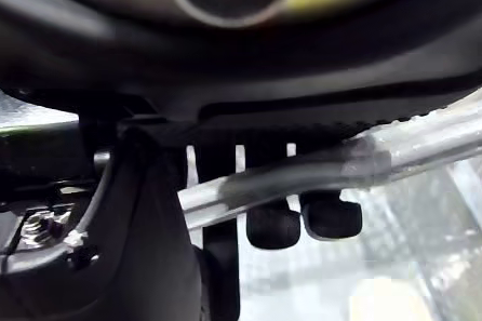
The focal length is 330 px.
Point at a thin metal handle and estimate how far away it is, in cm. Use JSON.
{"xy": [396, 159], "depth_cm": 10.1}
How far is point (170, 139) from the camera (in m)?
0.076
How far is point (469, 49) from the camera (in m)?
0.051
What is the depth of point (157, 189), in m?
0.067
